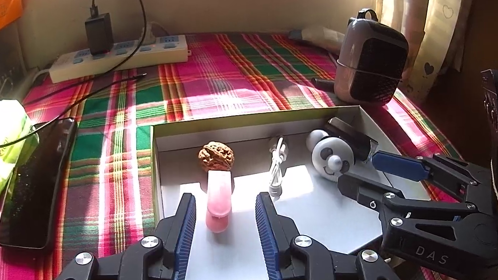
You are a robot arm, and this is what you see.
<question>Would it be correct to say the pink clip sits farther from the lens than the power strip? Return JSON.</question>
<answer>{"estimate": "no"}</answer>
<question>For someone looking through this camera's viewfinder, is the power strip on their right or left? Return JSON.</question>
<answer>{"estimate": "left"}</answer>
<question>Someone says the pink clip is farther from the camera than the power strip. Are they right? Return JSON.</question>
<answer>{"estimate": "no"}</answer>
